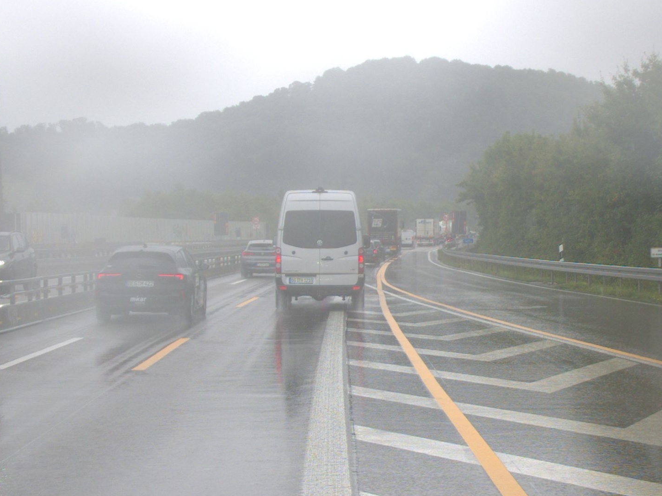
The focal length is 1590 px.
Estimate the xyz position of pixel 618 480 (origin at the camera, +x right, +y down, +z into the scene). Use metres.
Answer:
(1.86, 1.49, 10.22)

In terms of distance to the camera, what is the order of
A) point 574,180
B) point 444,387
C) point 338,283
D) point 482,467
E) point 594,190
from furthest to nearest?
point 574,180, point 594,190, point 338,283, point 444,387, point 482,467

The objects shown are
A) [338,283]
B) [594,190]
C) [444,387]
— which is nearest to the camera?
[444,387]

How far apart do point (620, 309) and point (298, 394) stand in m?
11.4

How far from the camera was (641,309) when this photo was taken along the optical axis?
136ft

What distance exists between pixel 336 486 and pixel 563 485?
4.78 ft

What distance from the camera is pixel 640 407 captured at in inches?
1619

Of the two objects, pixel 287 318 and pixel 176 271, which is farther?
pixel 287 318

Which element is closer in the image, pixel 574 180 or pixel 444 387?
pixel 444 387

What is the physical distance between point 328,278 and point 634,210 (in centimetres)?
2686

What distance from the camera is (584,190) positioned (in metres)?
64.6

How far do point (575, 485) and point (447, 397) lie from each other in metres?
5.43

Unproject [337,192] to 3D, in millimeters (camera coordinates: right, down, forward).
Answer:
(140, -1179, 33838)

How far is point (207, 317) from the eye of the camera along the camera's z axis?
29.7 metres

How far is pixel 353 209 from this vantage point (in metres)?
33.9

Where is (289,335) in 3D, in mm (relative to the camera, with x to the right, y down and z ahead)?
(-886, 1849, 33714)

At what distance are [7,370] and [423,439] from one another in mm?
7611

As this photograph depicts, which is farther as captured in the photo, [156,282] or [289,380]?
[289,380]

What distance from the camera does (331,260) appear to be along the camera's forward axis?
1328 inches

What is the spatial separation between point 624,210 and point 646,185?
1.20m

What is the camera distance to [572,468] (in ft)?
35.1

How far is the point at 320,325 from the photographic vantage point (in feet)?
111

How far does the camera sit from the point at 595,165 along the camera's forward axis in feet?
229
